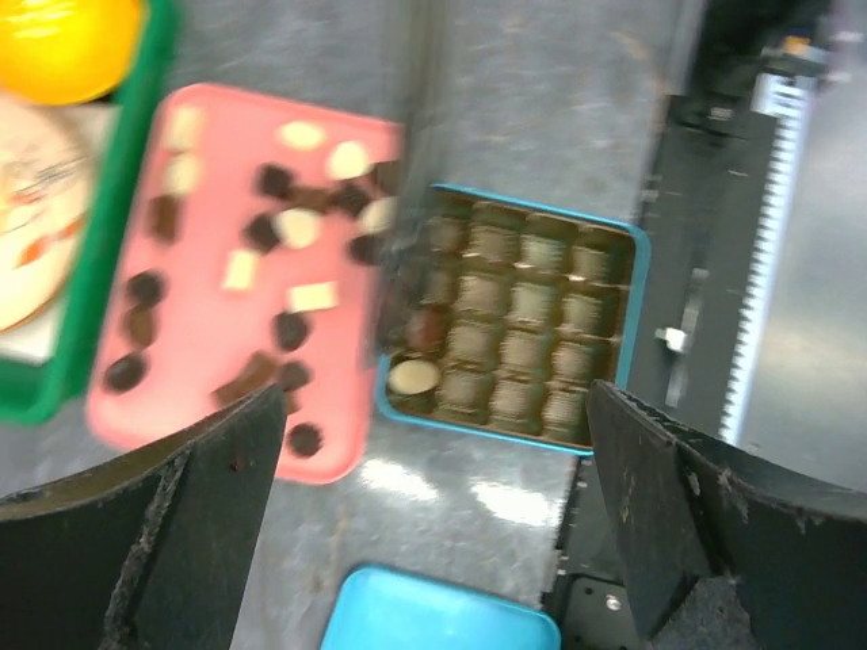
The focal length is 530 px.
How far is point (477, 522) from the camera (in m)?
0.449
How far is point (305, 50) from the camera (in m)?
0.462
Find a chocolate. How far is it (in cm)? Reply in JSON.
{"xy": [290, 325], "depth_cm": 43.1}
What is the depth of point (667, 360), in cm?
46.7
